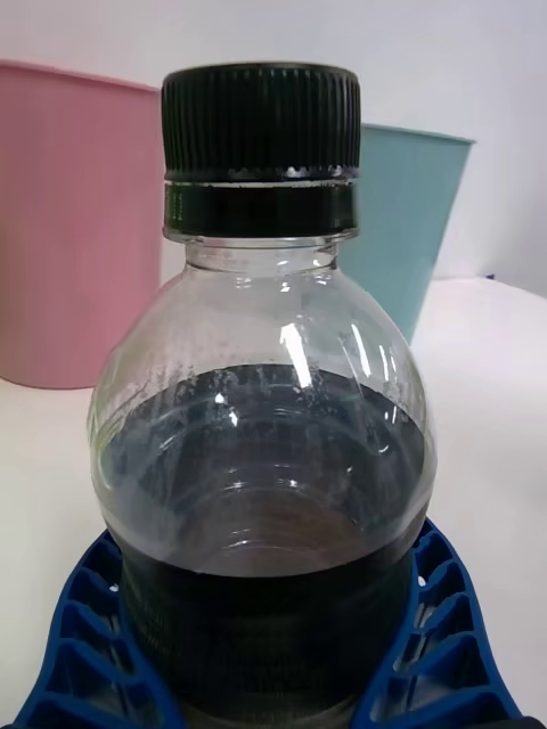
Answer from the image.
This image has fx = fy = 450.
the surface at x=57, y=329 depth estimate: 0.334 m
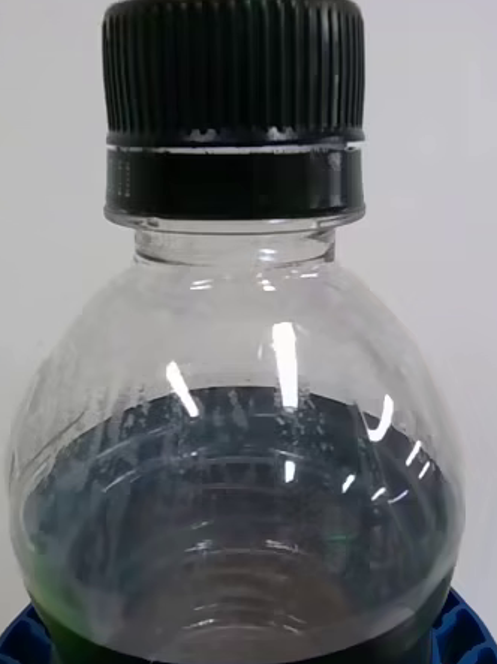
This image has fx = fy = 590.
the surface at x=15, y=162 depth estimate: 0.293 m
